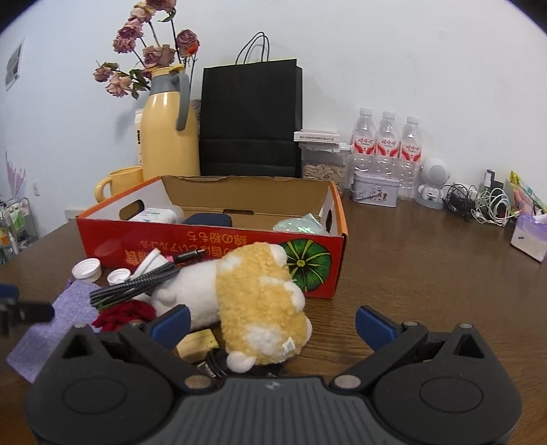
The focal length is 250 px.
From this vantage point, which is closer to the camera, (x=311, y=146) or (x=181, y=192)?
(x=181, y=192)

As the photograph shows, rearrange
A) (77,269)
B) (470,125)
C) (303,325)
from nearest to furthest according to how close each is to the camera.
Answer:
(303,325), (77,269), (470,125)

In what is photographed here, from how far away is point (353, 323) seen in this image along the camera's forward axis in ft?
0.716

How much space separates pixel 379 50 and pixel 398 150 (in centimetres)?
28.7

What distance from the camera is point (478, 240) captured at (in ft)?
1.294

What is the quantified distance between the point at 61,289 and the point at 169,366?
29.8 cm

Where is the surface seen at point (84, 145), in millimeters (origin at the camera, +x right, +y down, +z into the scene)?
(-830, -444, 820)

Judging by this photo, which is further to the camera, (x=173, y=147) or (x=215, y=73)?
(x=215, y=73)

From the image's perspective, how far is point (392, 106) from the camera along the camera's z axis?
21.47 inches

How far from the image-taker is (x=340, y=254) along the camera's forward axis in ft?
0.724

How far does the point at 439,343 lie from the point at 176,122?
21.76 inches

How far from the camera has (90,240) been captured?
265mm

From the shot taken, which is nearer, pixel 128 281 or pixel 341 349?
pixel 128 281

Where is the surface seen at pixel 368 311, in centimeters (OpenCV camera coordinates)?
(4.8, 3.3, 12.1)

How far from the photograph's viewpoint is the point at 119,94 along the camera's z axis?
47.6 centimetres

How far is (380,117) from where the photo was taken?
0.569 meters

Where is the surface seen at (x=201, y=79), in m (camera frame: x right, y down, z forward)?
(-0.218, -0.502, 0.622)

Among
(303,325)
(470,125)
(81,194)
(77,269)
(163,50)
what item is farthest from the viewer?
(81,194)

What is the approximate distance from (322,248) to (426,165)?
0.520m

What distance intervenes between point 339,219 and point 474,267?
256 mm

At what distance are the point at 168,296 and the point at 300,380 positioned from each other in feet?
0.486

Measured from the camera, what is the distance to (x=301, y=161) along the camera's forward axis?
0.565 metres

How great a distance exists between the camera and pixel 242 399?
5.0 cm
